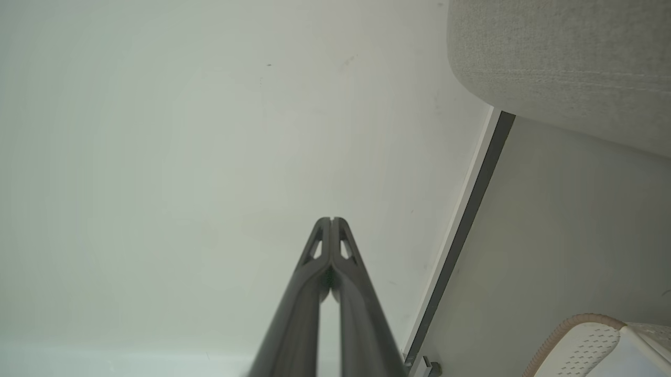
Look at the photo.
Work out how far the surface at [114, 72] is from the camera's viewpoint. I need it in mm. Somewhere near 517 millimeters.
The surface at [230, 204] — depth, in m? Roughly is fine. I'd say 0.69 meters.
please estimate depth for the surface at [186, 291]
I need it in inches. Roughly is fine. I'd estimate 32 inches.
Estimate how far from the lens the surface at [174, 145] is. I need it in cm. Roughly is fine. The surface at [174, 145] sits about 60 centimeters away.
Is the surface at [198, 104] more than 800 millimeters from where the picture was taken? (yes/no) no
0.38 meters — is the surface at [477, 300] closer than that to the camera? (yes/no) no
